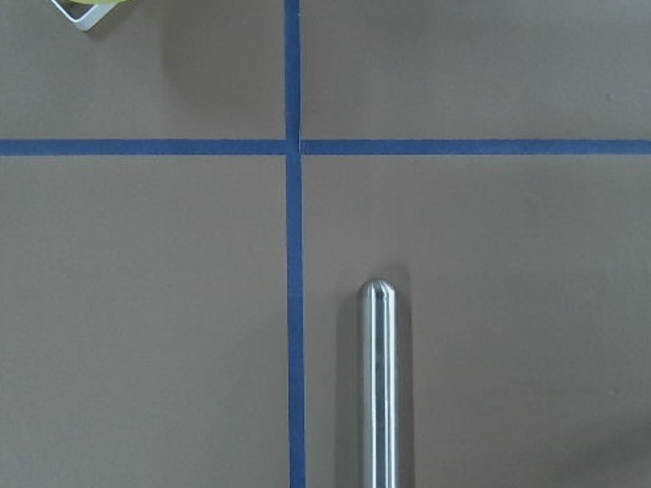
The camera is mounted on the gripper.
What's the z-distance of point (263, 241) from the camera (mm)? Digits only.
387
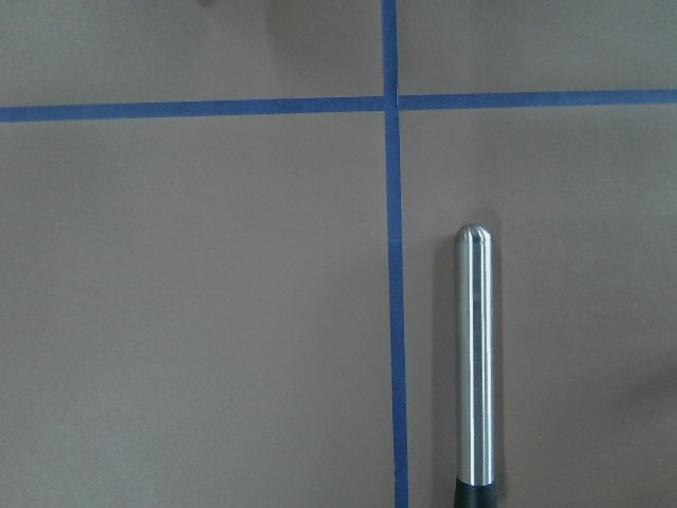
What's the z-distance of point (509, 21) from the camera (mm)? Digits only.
331
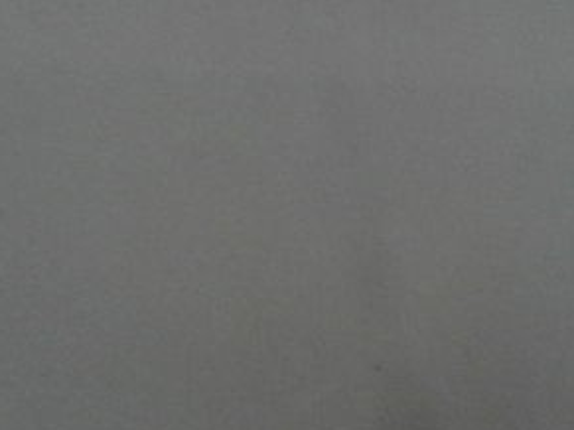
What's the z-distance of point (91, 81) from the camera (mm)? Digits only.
182
